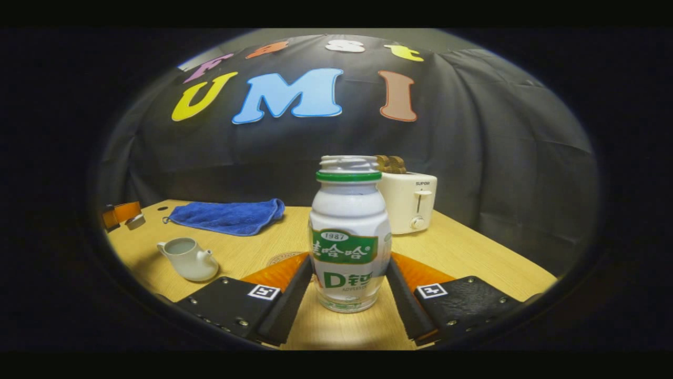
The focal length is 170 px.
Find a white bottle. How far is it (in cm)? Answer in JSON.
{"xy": [349, 224], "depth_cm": 9.9}
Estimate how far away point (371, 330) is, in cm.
11.6
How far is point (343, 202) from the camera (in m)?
0.100
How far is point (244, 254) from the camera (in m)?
0.254
